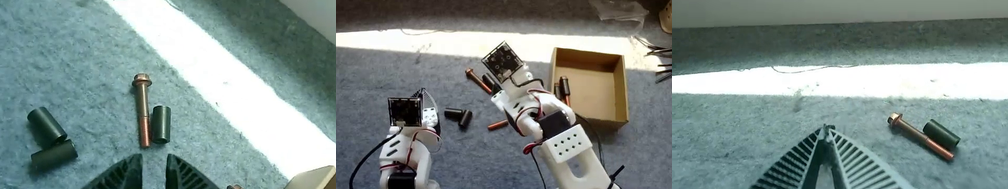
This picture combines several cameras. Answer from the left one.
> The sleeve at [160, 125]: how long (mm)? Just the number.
36
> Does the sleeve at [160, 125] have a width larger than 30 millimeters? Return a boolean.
false
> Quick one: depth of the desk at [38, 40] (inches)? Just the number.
10.9
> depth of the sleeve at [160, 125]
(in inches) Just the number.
10.0
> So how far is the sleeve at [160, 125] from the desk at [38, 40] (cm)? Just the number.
15.5
